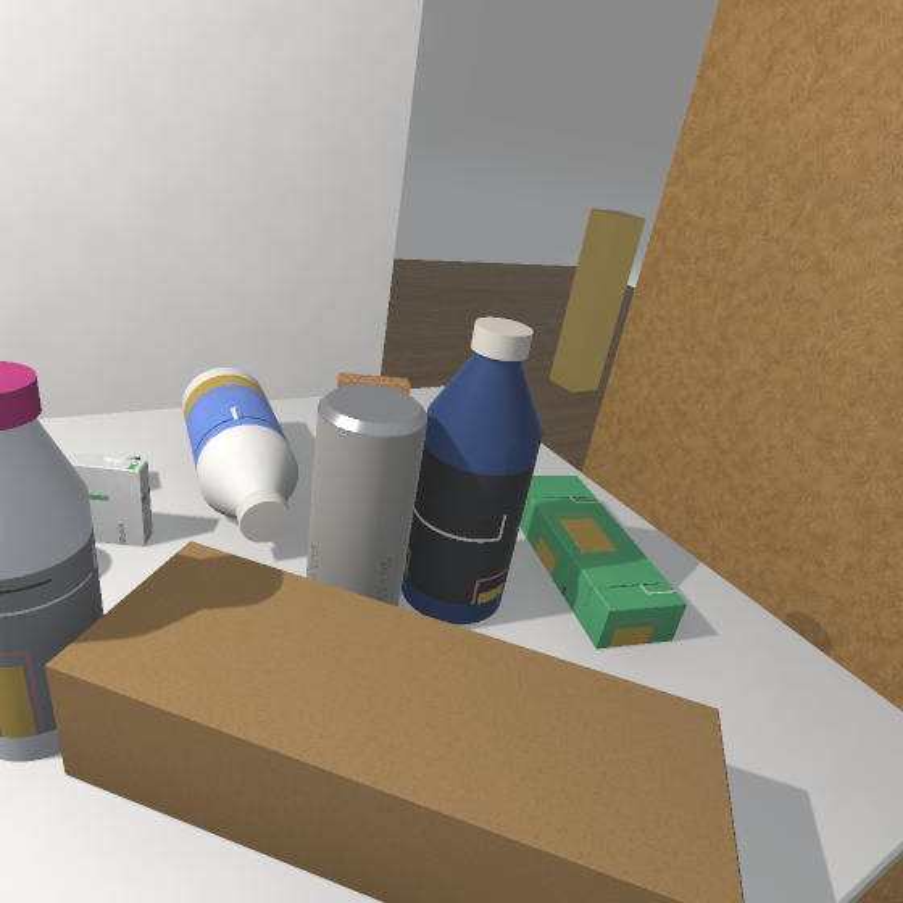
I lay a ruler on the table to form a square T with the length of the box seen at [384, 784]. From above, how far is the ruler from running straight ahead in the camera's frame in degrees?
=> Roughly 15°.
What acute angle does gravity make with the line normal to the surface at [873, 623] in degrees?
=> Roughly 90°.
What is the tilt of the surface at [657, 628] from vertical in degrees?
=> Roughly 0°.
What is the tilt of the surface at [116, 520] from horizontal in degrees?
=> Roughly 90°.
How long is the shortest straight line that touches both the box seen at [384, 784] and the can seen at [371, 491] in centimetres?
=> Roughly 2.5cm.
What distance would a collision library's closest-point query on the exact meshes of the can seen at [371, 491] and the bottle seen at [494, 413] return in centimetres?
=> Roughly 0.9cm.
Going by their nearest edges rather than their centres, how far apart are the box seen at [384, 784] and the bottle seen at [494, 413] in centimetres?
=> Roughly 6.7cm.
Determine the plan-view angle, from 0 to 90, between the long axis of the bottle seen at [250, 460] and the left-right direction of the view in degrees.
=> Roughly 65°.
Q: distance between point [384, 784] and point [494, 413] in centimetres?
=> Roughly 17.5cm.
